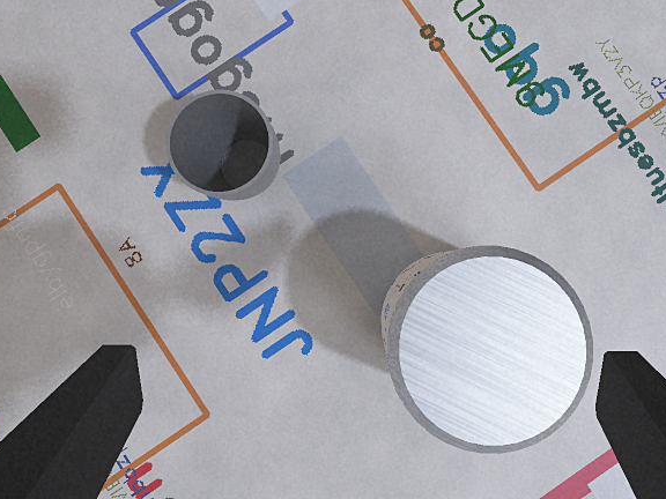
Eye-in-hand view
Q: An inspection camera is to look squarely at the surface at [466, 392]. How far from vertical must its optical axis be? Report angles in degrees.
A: 0
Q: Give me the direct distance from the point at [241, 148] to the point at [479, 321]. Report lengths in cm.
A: 17
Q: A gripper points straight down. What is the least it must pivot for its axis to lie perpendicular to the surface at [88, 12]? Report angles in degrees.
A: 0
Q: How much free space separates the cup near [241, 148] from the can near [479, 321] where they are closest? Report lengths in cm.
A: 8
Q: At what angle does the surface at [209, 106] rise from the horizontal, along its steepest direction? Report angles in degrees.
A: 88
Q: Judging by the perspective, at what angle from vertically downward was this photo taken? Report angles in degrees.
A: 3
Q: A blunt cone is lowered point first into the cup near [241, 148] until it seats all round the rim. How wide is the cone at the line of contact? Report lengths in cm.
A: 4
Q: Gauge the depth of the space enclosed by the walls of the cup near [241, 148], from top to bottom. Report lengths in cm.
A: 6
